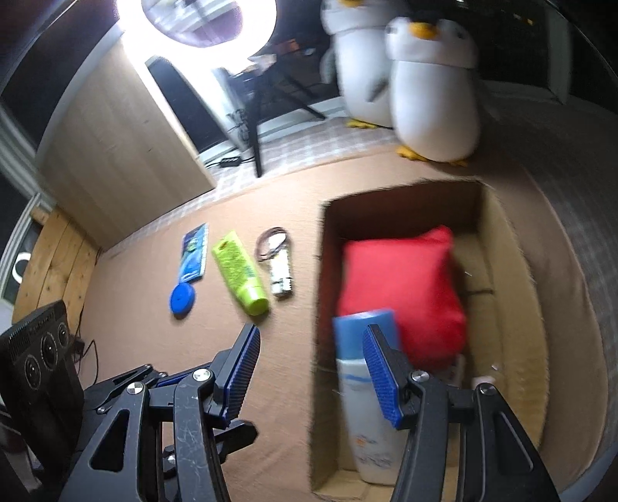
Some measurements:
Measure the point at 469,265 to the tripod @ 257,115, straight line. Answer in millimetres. 392 millimeters
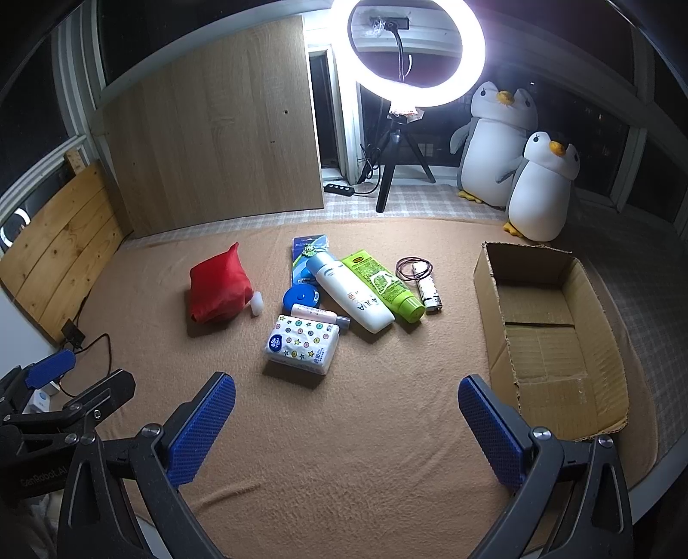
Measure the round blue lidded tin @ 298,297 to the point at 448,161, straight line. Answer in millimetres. 511 millimeters
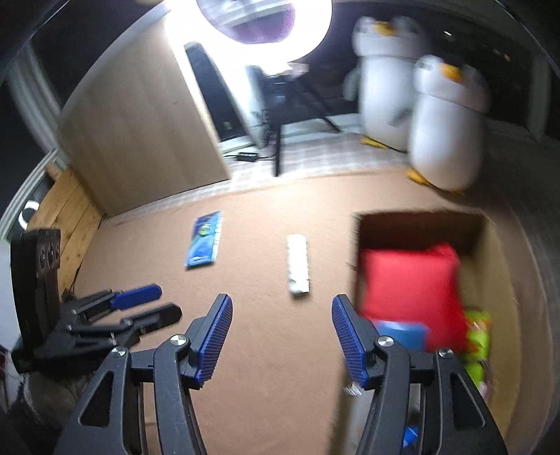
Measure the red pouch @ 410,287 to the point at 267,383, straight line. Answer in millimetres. 178 millimeters
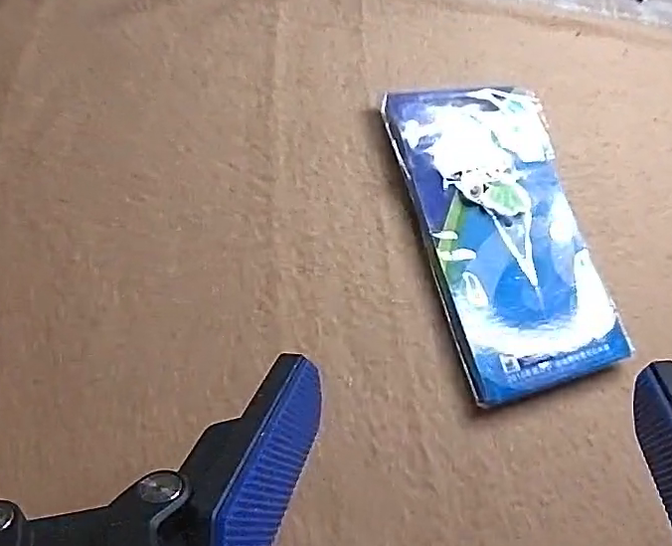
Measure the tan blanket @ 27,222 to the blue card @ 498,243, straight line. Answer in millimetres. 150 millimeters
